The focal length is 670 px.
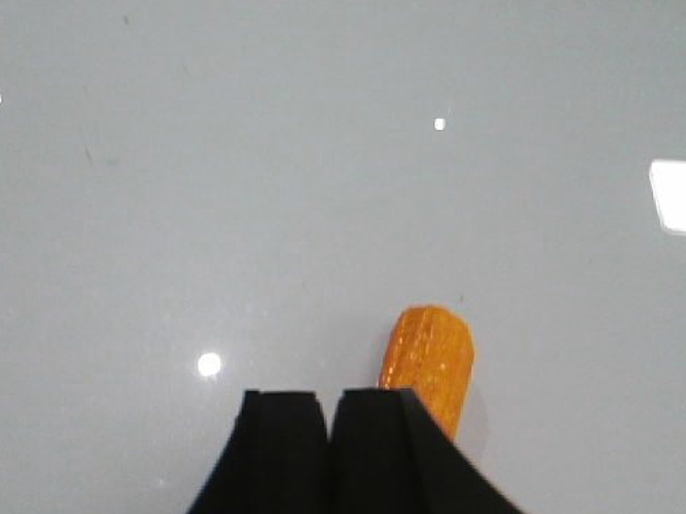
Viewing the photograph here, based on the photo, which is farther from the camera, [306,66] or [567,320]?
[306,66]

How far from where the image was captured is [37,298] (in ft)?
1.349

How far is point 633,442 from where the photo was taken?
0.362m

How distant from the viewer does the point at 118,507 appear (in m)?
0.330

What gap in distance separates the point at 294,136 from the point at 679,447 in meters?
0.329

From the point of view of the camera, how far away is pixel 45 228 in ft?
1.476

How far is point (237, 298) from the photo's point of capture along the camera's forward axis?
416mm

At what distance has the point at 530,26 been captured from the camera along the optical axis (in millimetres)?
631

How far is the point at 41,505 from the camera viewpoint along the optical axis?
330mm

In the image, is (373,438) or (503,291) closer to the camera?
(373,438)

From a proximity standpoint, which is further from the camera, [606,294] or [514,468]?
[606,294]

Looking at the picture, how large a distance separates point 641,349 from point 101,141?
15.73 inches

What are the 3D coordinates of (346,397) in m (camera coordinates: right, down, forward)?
(0.001, 0.024, 0.116)

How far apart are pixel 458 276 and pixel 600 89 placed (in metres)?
0.246

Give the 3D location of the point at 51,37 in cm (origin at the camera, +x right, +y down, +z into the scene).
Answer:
(-26.2, -19.7, 60.0)

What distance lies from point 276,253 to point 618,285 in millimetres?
218

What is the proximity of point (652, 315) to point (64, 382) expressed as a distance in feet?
1.141

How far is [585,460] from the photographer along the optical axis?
355 mm

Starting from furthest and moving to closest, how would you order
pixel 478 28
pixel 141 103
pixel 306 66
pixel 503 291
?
pixel 478 28
pixel 306 66
pixel 141 103
pixel 503 291

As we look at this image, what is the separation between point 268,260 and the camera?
43.8 cm

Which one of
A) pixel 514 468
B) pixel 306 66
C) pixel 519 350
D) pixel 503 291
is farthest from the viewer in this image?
pixel 306 66

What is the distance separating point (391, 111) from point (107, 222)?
0.237 m

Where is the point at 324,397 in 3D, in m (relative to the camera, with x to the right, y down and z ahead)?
(-0.010, 0.078, 0.373)
